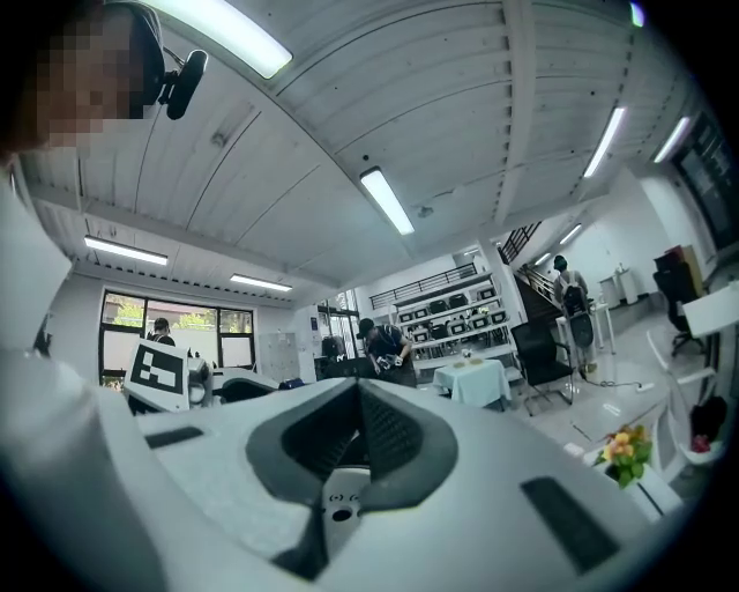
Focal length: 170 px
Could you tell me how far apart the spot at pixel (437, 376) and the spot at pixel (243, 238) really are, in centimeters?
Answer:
328.5 centimeters
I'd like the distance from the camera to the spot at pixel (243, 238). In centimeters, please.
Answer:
213.3 centimeters
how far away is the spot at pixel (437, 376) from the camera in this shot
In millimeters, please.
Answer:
2119 millimeters
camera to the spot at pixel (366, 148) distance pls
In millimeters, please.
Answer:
1355 millimeters
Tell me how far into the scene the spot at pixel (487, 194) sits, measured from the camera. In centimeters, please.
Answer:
209.8 centimeters
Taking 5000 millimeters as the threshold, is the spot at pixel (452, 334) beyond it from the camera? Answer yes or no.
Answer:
No
